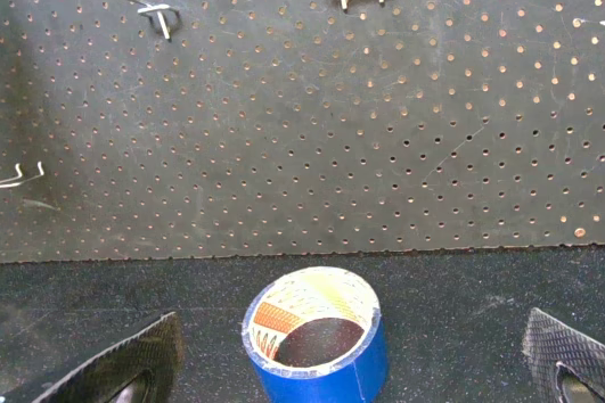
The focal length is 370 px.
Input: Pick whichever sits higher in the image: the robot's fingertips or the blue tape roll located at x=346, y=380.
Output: The robot's fingertips.
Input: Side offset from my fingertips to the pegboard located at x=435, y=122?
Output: 6.2 cm right.
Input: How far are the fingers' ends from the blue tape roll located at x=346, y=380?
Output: 13.0 cm.
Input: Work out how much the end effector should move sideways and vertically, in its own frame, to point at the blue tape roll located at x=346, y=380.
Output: 0.5 cm left; 11.3 cm down.
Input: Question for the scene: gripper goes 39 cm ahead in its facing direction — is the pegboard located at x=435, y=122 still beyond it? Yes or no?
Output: No.
